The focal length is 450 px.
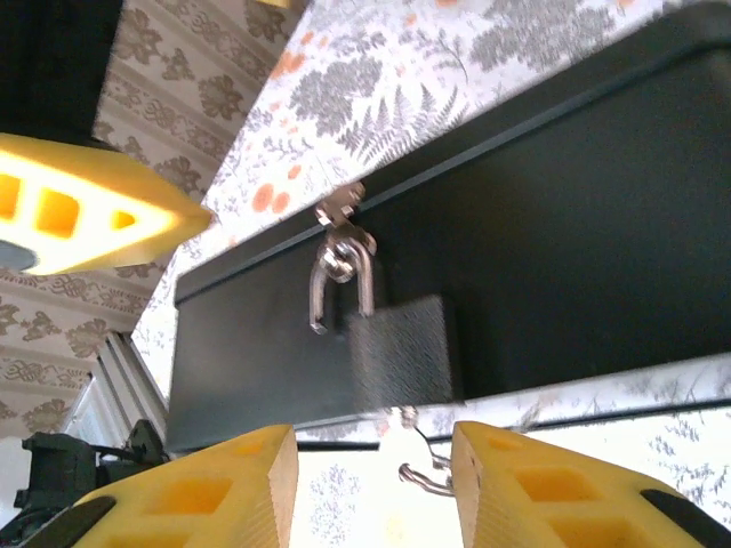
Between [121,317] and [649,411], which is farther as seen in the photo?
[121,317]

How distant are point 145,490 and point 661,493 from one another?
2.95 inches

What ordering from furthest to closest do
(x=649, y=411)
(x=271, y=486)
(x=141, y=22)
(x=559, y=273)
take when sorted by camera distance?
(x=141, y=22), (x=649, y=411), (x=559, y=273), (x=271, y=486)

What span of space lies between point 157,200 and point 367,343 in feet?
0.207

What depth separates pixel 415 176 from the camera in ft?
0.479

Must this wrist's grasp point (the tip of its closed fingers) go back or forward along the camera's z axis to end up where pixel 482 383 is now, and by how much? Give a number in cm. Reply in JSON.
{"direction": "forward", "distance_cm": 2.1}

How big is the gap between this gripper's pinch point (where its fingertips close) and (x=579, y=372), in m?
0.049

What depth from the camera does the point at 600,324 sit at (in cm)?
10.1

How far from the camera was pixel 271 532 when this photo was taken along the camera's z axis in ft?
0.238

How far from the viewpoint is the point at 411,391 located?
0.368 feet

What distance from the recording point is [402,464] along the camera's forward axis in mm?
117

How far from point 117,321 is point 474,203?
723mm

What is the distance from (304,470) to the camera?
1.202 feet

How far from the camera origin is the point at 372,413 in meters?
0.116

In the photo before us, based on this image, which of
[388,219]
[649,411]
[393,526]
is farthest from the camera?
[393,526]

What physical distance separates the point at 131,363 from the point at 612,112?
0.663 m

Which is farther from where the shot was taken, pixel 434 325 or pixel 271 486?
pixel 434 325

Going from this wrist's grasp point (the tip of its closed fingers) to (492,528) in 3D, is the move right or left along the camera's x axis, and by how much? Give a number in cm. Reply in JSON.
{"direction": "right", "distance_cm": 1.8}

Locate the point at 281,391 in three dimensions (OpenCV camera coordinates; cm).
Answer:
(-3.1, 4.2, 15.8)

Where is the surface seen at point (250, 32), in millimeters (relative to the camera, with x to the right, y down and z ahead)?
(-182, -371, 680)

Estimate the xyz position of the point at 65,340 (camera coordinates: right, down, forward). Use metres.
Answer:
(-0.456, 0.101, 0.663)

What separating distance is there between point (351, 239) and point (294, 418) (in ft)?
0.209

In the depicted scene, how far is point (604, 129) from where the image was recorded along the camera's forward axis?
0.113m

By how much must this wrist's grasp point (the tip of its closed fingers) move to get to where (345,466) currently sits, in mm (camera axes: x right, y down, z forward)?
(-19, 113, 249)

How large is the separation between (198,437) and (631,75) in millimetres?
195

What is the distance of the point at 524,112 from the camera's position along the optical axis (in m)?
0.127

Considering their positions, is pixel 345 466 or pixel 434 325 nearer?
pixel 434 325
